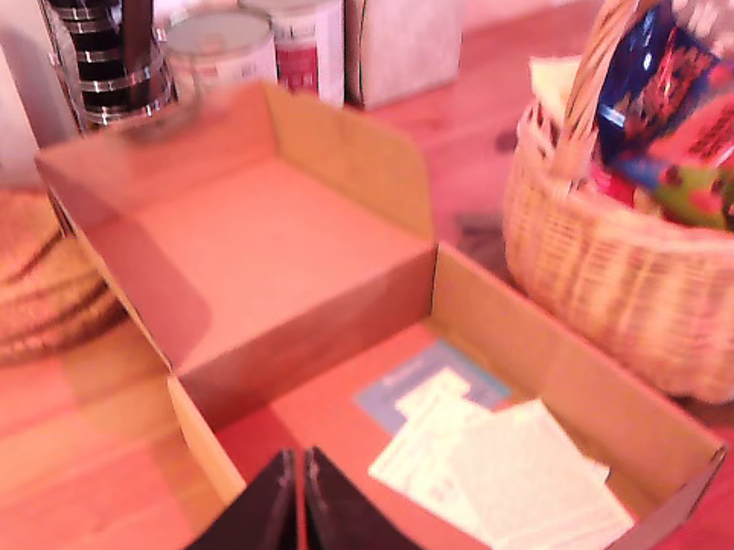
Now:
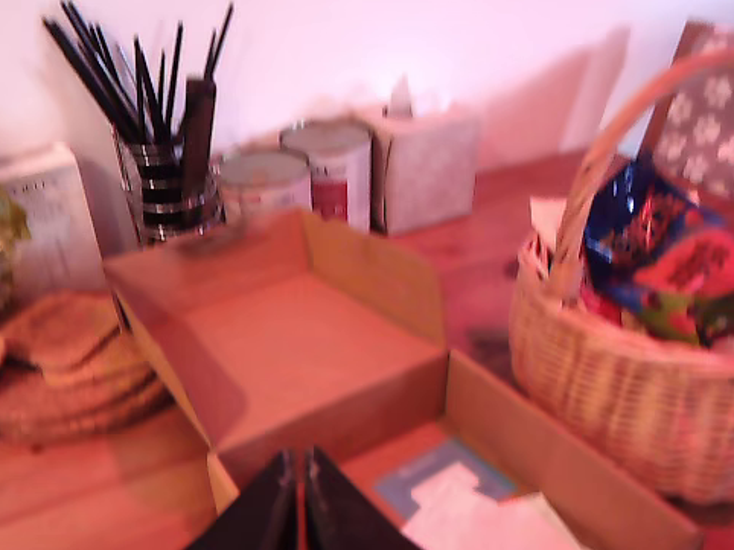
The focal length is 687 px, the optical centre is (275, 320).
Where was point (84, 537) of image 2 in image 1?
[38, 470]
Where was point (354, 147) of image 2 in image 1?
[323, 2]
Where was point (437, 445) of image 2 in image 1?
[424, 349]
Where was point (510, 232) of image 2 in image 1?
[502, 99]
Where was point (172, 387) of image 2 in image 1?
[124, 302]
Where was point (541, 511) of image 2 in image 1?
[540, 419]
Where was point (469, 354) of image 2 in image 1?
[459, 246]
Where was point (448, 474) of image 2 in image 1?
[436, 381]
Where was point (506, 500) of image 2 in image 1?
[501, 408]
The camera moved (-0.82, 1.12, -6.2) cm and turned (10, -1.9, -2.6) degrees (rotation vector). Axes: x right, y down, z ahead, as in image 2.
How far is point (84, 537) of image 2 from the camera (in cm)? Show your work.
In image 1: (38, 470)
Lens distortion: small
With the camera's turn undone = (38, 470) rotated by (-10, 1.9, 2.6) degrees = (42, 588)
Disparity in y = 588 − 537 = 51 px
Pixels from centre = 588 − 320 = 268 px
Depth = (focal length × move down − pixels from centre × move ahead) / disparity = (687 × 1.12 − 268 × (-6.2)) / 51 = (769.44 − (-1661.6)) / 51 = 2431.04 / 51 = 47.7 cm
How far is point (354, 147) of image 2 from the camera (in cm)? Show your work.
In image 1: (323, 2)
Lens distortion: small
With the camera's turn undone = (323, 2) rotated by (-10, 1.9, 2.6) degrees = (353, 140)
Disparity in y = 140 − 147 = -7 px, too small to triangulate
Estimated depth ≈ 72.0 cm
